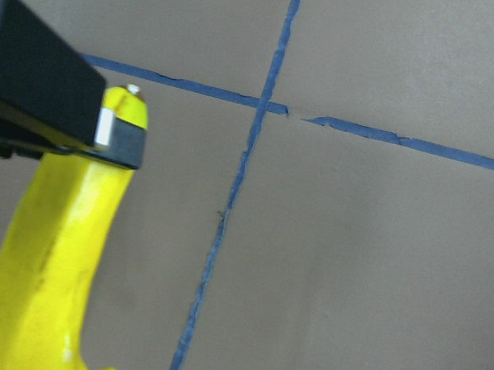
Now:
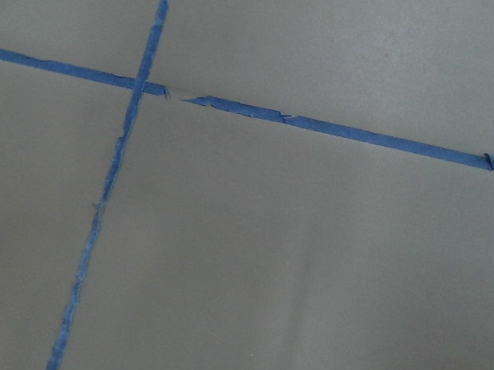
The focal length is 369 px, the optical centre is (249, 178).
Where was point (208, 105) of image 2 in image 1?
[327, 125]
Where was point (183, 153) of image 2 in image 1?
[303, 169]
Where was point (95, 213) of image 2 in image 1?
[220, 219]
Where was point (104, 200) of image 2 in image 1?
[229, 208]
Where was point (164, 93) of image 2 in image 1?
[285, 113]
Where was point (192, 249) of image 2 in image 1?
[310, 258]
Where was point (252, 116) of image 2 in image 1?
[369, 136]
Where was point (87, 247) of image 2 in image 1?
[212, 250]
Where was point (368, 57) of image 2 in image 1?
[483, 85]
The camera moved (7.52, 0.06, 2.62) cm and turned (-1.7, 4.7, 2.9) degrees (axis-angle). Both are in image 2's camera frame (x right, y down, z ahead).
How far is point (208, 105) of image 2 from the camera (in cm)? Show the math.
Match in image 1: (327, 125)
Lens distortion: small
Corrected for the turn = (327, 125) rotated by (1.7, -4.7, -2.9) degrees = (293, 111)
Parallax in x = 293 - 208 = 85 px
Pixels from centre = 293 - 249 = 44 px
Depth = (focal length · move right - pixels from centre · move ahead) / parallax = (369 · 7.52 - 44 · 2.62) / 85 = (2774.88 - 115.28) / 85 = 2659.6 / 85 = 31.3 cm
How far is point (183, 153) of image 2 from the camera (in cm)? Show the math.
Match in image 1: (303, 169)
Lens distortion: small
Corrected for the turn = (303, 169) rotated by (1.7, -4.7, -2.9) degrees = (272, 156)
Parallax in x = 272 - 183 = 89 px
Pixels from centre = 272 - 249 = 23 px
Depth = (focal length · move right - pixels from centre · move ahead) / parallax = (369 · 7.52 - 23 · 2.62) / 89 = (2774.88 - 60.26) / 89 = 2714.62 / 89 = 30.5 cm
